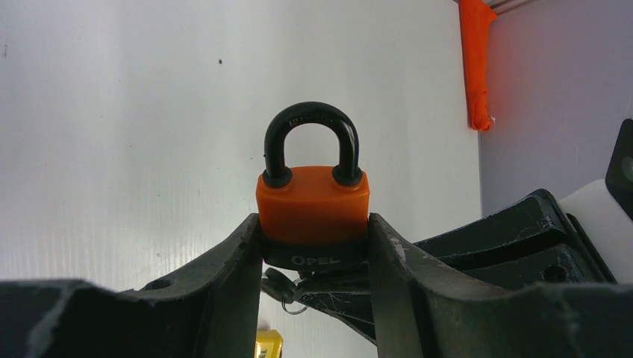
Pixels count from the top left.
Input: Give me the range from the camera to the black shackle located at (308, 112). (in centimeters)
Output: 10 cm
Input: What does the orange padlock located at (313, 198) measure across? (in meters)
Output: 0.04 m
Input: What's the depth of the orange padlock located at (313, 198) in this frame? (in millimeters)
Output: 115 mm
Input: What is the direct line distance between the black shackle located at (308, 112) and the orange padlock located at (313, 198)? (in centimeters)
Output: 3 cm
